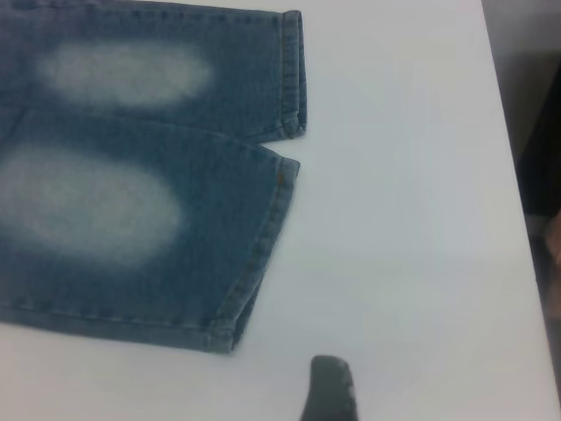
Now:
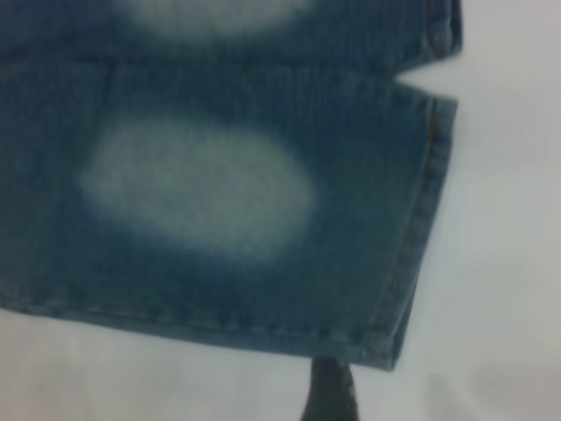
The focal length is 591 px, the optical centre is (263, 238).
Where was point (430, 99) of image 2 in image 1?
[280, 157]
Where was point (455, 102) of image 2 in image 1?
[298, 162]
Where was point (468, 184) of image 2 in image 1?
[305, 218]
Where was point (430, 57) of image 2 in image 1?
[282, 134]
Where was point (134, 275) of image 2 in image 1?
[7, 271]
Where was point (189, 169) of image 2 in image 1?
[76, 191]
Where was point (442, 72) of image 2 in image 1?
[291, 144]
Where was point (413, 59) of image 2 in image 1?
[270, 134]
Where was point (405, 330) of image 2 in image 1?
[246, 321]
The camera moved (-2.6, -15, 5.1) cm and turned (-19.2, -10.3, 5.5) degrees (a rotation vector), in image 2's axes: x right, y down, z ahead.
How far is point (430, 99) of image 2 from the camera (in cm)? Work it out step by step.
In image 1: (280, 157)
Lens distortion: small
Corrected for the turn = (280, 157) rotated by (19.2, 10.3, -5.5) degrees = (378, -75)
Disparity in y = -75 - 99 = -174 px
Pixels from centre = -75 - 238 = -313 px
Depth = (focal length · move down - pixels from centre · move ahead) / disparity = (591 · (-15) - (-313) · 5.1) / (-174) = (-8865 - (-1596.3)) / (-174) = -7268.7 / (-174) = 41.8 cm
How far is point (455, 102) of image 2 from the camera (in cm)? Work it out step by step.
In image 1: (298, 162)
Lens distortion: small
Corrected for the turn = (298, 162) rotated by (19.2, 10.3, -5.5) degrees = (399, -72)
Disparity in y = -72 - 102 = -174 px
Pixels from centre = -72 - 238 = -310 px
Depth = (focal length · move down - pixels from centre · move ahead) / disparity = (591 · (-15) - (-310) · 5.1) / (-174) = (-8865 - (-1581)) / (-174) = -7284 / (-174) = 41.9 cm
